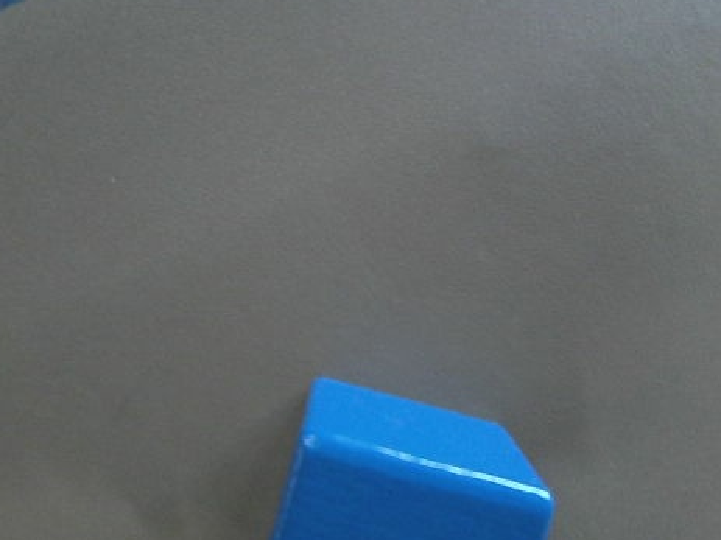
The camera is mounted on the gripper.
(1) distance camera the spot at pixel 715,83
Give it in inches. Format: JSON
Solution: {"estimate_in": 7.1}
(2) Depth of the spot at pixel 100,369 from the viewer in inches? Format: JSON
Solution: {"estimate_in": 7.2}
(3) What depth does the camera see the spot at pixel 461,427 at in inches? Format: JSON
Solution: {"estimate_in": 6.7}
